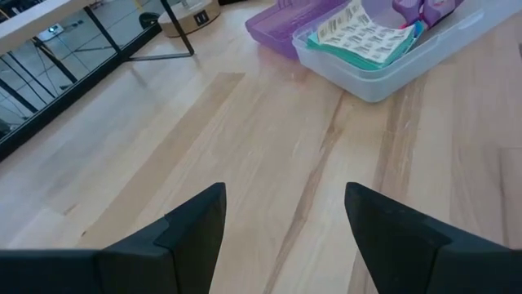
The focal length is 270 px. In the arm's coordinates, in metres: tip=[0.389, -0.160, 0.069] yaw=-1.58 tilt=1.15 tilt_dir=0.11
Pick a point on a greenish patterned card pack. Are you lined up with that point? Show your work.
Greenish patterned card pack: at (363, 37)
Where the gripper would land if lowered vertically: (312, 265)
Offset right in the picture ≈ 0.080 m
Offset up in the picture ≈ 0.194 m
Picture right, in the arm's axes = (cos(yaw), sin(yaw)) = (cos(-1.58), sin(-1.58)) = (-0.009, -1.000)
Picture up, in the arm's axes = (-sin(yaw), cos(yaw)) = (1.000, -0.009)
Move = offset right · picture right + offset up · picture up = 0.080 · (-0.009, -1.000) + 0.194 · (1.000, -0.009) = (0.193, -0.082) m
Target = tip + move = (0.389, -0.160) + (0.193, -0.082) = (0.582, -0.242) m
Length of the move = √(0.193² + (-0.082)²) = 0.210 m
Lined up (within 0.02 m)? 0.210 ≥ 0.02, so no
